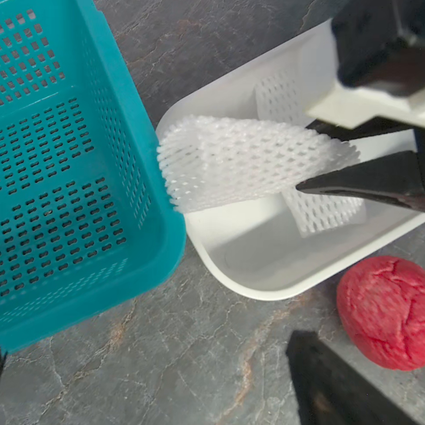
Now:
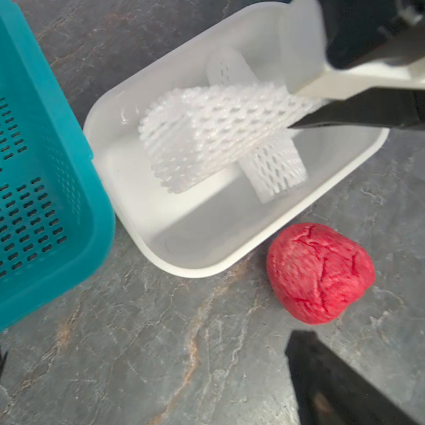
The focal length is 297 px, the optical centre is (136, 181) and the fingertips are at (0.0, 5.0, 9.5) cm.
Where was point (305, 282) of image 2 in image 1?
[385, 322]
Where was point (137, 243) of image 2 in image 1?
[200, 253]
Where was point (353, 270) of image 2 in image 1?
out of view
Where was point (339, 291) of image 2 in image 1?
out of view
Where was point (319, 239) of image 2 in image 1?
[406, 277]
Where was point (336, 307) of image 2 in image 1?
[422, 356]
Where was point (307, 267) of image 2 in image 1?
[390, 307]
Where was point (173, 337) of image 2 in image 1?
[226, 355]
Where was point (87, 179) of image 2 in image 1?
[157, 184]
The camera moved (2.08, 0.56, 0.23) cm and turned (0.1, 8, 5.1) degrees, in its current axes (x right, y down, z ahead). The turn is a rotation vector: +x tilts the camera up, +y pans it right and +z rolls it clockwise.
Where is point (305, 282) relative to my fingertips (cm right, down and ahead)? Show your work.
Match in image 1: (385, 322)
Lens distortion: small
Without the rotation = (385, 322) rotated by (-0.1, -8, -5.1) degrees = (332, 290)
Parallax in x = 332 − 305 = 27 px
Pixels from centre = 332 − 136 = 196 px
Depth = (focal length × move right − pixels from centre × move ahead) / parallax = (297 × 2.08 − 196 × 0.23) / 27 = (617.76 − 45.08) / 27 = 572.68 / 27 = 21.2 cm
Right of the camera ≈ 12.0 cm
Down from the camera ≈ 6.7 cm
From the fingertips = (right, down, depth) − fingertips = (12.0, 6.7, 21.2) − (0.0, 5.0, 9.5) = (12.0, 1.7, 11.7) cm
Between the fingers? no
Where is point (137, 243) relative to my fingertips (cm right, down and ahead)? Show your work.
Match in image 1: (200, 253)
Lens distortion: small
Without the rotation = (200, 253) rotated by (-0.1, -8, -5.1) degrees = (164, 248)
Parallax in x = 164 − 137 = 27 px
Pixels from centre = 164 − 136 = 28 px
Depth = (focal length × move right − pixels from centre × move ahead) / parallax = (297 × 2.08 − 28 × 0.23) / 27 = (617.76 − 6.44) / 27 = 611.32 / 27 = 22.6 cm
Right of the camera ≈ 0.1 cm
Down from the camera ≈ 4.4 cm
From the fingertips = (right, down, depth) − fingertips = (0.1, 4.4, 22.6) − (0.0, 5.0, 9.5) = (0.1, -0.6, 13.1) cm
Between the fingers? no
